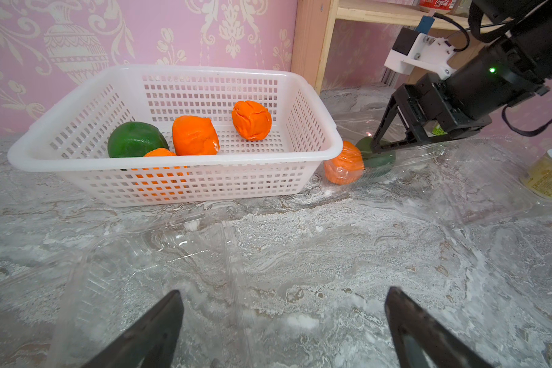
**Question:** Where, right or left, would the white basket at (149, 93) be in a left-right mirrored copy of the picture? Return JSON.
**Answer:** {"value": "right"}

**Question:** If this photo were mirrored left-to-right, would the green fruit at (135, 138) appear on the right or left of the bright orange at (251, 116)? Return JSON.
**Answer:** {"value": "right"}

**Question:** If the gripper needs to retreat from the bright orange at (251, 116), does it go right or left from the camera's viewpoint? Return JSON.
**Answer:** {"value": "right"}

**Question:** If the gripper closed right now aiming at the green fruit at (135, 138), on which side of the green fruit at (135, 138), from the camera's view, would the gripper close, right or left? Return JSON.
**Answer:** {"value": "right"}

